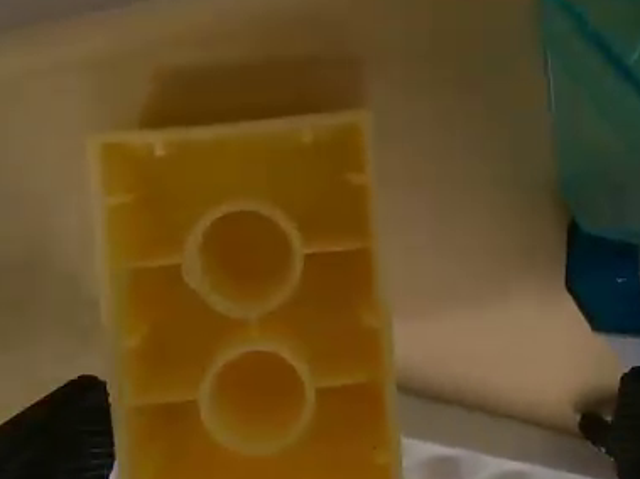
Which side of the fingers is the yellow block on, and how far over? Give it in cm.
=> left 1.4 centimetres
